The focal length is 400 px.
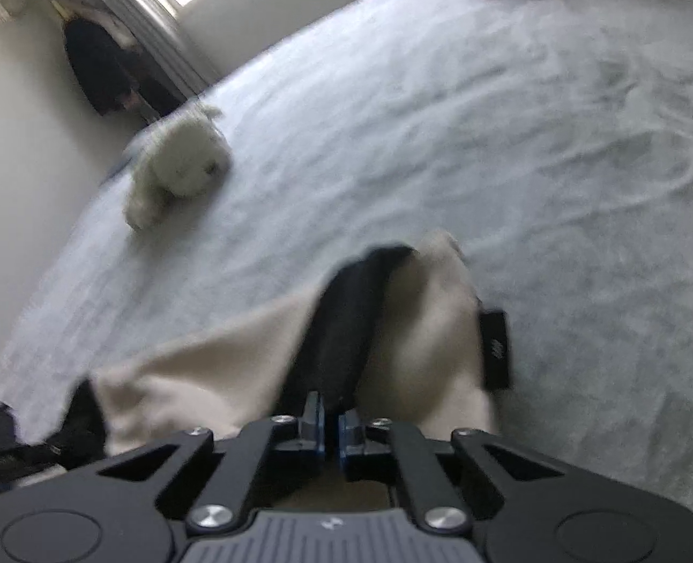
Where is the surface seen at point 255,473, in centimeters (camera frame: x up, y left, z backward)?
(-3.6, 1.7, -6.8)

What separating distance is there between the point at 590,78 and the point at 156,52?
2635 mm

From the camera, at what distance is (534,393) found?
0.515 ft

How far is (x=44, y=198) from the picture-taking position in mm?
1667

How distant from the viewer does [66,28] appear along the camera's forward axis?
1716 millimetres

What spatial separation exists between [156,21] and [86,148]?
91.3 cm

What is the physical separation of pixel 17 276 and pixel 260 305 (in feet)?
6.293

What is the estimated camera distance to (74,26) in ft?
5.644

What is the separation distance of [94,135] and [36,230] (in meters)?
0.783

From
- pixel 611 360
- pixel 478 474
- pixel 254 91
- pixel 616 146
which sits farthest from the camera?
pixel 254 91

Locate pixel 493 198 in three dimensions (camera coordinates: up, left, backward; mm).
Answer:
(56, -98, -250)

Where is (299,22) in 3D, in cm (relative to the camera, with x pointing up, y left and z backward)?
(157.4, 26.1, -203.5)

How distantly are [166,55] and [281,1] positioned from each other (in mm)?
802

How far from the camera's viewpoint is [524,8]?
1.426 ft

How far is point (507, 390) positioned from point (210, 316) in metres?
0.265

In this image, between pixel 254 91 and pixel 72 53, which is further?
pixel 72 53

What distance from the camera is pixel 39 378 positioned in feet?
1.774

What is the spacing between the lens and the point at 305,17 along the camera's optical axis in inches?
79.19

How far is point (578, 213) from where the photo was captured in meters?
0.205

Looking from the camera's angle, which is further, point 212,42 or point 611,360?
point 212,42

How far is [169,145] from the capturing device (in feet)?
1.775

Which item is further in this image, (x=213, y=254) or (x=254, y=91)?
(x=254, y=91)

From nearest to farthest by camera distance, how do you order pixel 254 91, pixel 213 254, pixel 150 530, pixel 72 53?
1. pixel 150 530
2. pixel 213 254
3. pixel 254 91
4. pixel 72 53
